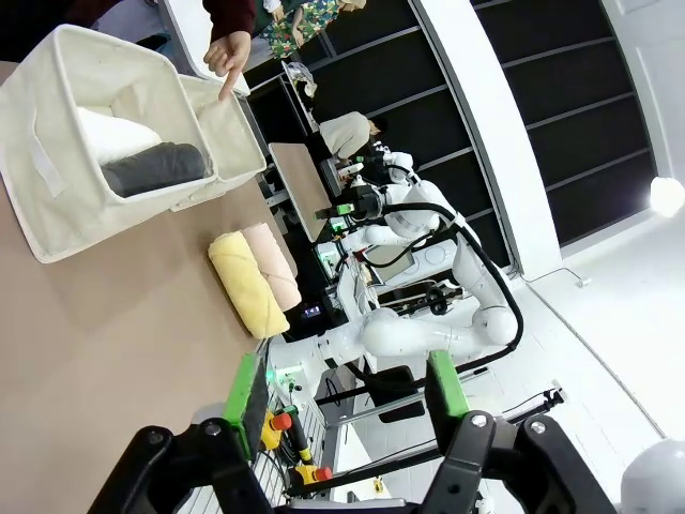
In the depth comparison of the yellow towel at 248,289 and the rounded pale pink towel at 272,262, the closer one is the yellow towel.
